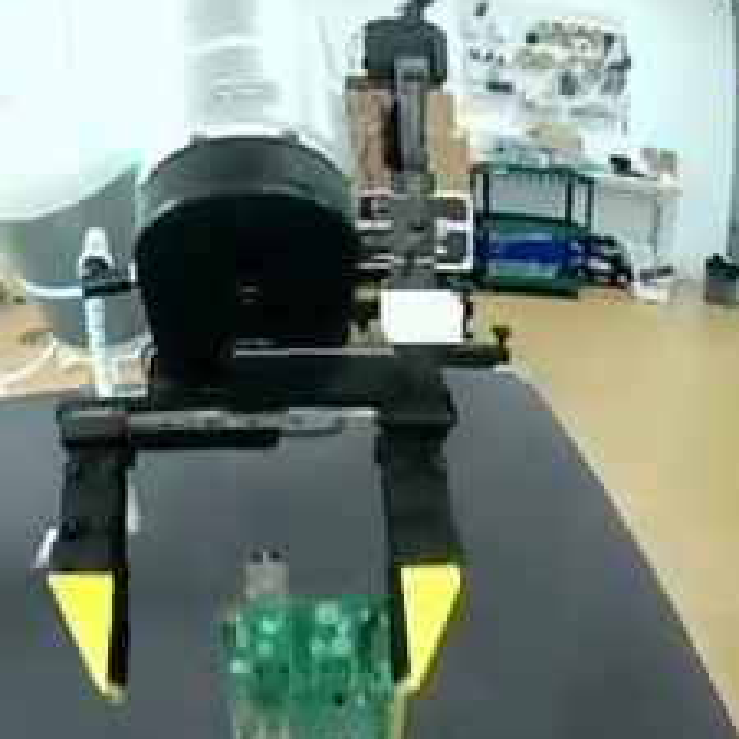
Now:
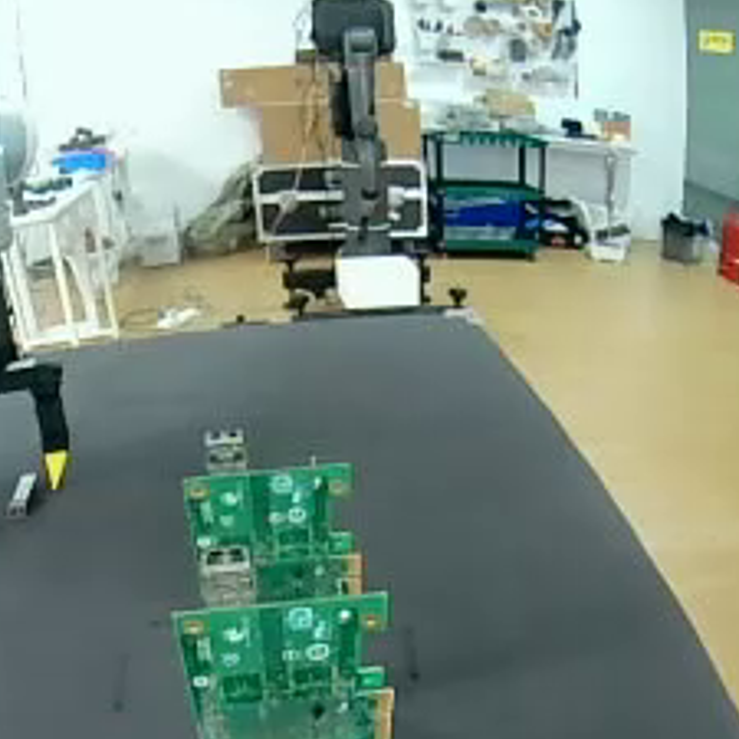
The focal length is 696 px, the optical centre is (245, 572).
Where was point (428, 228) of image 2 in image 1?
[473, 262]
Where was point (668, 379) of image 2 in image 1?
[707, 427]
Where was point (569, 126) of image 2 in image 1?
[617, 163]
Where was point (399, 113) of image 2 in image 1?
[448, 143]
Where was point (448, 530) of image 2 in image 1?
[488, 621]
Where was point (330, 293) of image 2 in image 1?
[373, 326]
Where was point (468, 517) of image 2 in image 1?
[509, 607]
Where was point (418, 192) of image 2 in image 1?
[464, 225]
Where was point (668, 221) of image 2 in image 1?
[712, 263]
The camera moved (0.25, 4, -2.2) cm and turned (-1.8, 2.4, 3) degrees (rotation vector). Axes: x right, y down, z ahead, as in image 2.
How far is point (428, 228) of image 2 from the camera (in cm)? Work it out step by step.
Same point in image 1: (473, 262)
Lens distortion: too large to triangulate
Depth by eye: about 329.3 cm
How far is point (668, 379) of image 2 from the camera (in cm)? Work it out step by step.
Same point in image 1: (707, 427)
Lens distortion: too large to triangulate
Depth by eye: about 222.0 cm
